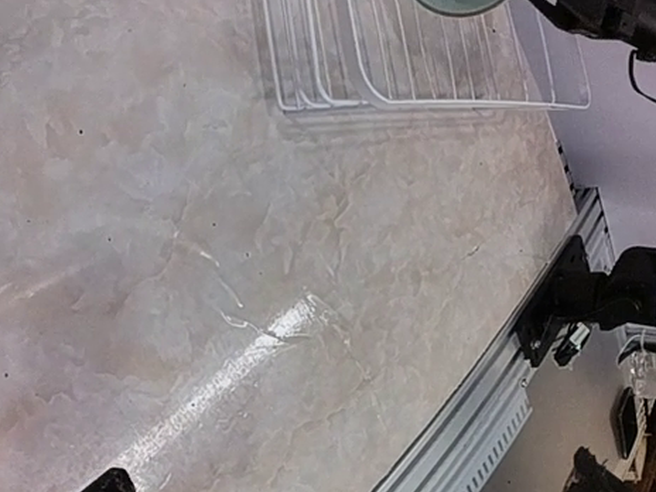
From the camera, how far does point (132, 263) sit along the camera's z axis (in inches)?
10.93

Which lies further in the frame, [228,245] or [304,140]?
[304,140]

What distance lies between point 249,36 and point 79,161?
149 mm

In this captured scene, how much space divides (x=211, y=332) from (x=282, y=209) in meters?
0.097

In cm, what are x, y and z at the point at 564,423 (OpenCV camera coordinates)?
(32.4, 24.4, 60.5)

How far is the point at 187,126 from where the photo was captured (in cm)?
30.1

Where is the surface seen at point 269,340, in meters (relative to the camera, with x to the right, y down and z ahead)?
(-0.040, 0.064, 0.334)

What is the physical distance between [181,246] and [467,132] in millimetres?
314

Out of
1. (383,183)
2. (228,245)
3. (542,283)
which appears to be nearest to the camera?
(228,245)

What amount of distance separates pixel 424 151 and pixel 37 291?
332mm

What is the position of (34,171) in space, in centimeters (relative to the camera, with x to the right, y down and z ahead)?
(-16.2, -4.1, 24.2)

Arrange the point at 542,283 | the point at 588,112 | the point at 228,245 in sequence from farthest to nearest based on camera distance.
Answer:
the point at 588,112 → the point at 542,283 → the point at 228,245

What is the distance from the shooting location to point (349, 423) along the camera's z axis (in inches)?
14.77

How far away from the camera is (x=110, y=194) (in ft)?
0.887

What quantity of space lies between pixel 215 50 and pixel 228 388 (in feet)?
0.733

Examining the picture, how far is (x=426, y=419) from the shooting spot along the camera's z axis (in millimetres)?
430

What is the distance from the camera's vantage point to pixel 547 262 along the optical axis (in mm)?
579

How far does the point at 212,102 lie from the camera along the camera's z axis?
1.024 feet

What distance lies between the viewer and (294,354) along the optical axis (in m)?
0.346

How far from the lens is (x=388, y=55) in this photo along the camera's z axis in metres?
0.412

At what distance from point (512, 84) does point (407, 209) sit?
251 millimetres

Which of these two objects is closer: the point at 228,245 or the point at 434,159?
the point at 228,245
